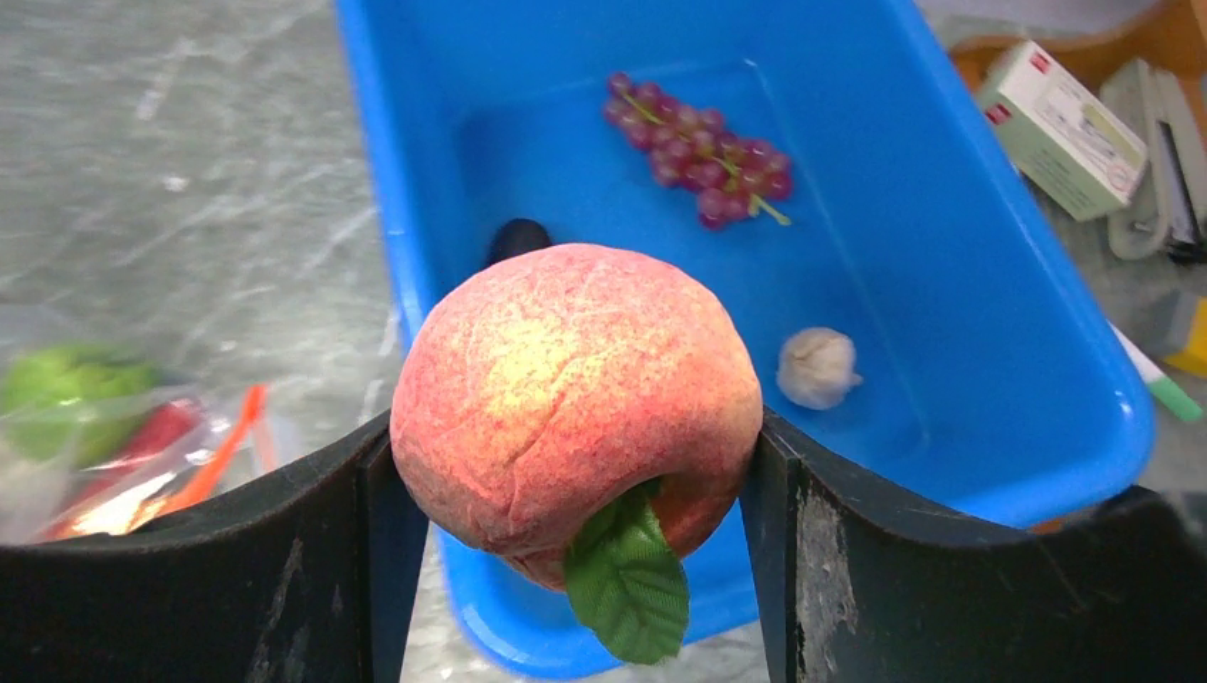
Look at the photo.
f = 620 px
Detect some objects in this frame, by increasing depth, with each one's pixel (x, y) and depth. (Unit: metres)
green fruit: [53, 400], 0.315 m
blue plastic bin: [997, 389], 0.321 m
clear plastic bag: [96, 437], 0.327 m
garlic bulb: [816, 366], 0.353 m
black round object: [523, 235], 0.377 m
green white marker: [1162, 387], 0.378 m
white cardboard box: [1052, 128], 0.386 m
red grape bunch: [732, 177], 0.405 m

